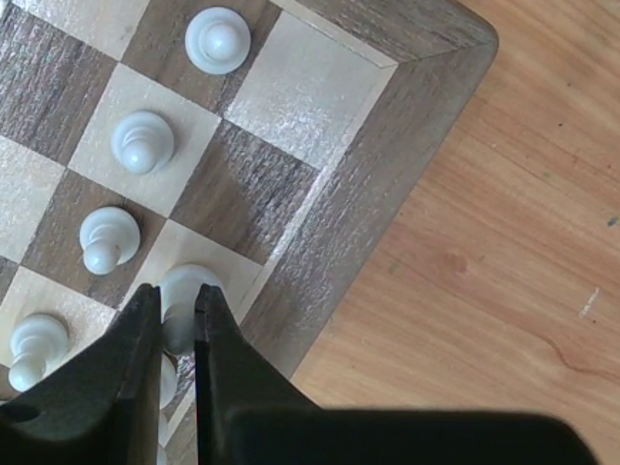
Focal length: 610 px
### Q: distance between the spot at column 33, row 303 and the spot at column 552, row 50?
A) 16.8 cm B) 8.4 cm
A) 16.8 cm

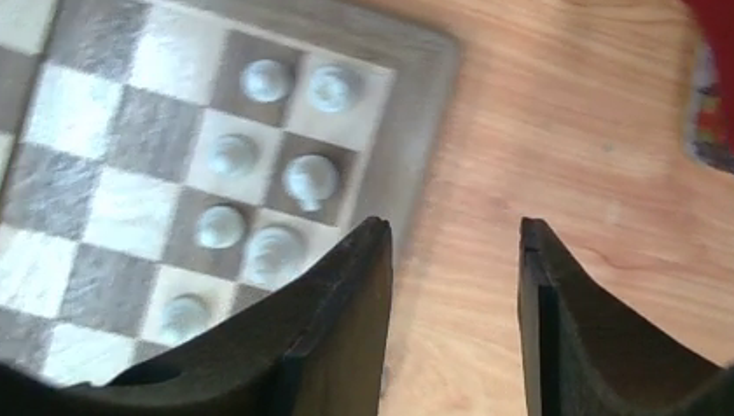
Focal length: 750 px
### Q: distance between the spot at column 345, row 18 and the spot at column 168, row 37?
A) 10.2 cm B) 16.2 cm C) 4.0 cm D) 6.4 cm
D) 6.4 cm

